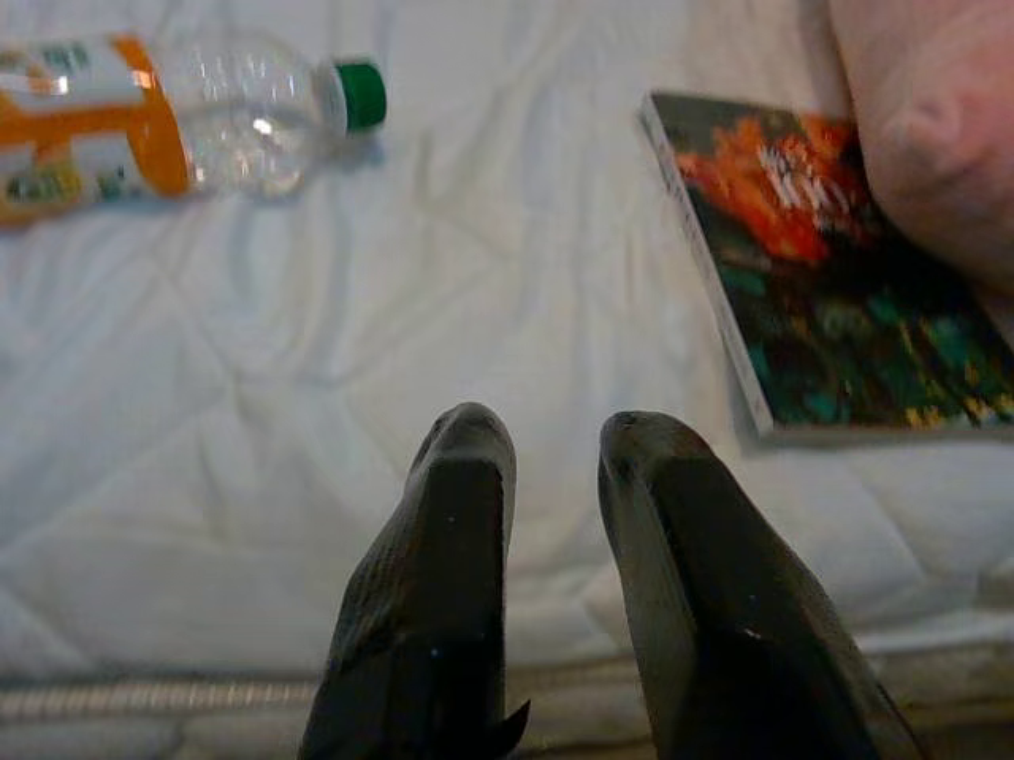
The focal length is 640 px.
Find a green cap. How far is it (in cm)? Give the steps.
Pixel: (360, 78)
Edges: (344, 96), (384, 88)
Apparent size = sqrt((384 - 344)^2 + (96 - 88)^2) = 41 px
Physical size ≈ 1.8 cm
Depth = focal length * physical size / apparent size = 640 * 1.8 / 41 = 28.1 cm
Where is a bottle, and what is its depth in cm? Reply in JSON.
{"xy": [106, 117], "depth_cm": 23.6}
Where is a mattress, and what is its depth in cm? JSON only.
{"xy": [230, 368], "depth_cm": 22.3}
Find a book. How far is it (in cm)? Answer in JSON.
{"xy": [853, 333], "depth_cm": 28.2}
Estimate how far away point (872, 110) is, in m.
0.310
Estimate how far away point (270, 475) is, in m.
0.219
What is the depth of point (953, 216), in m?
0.286
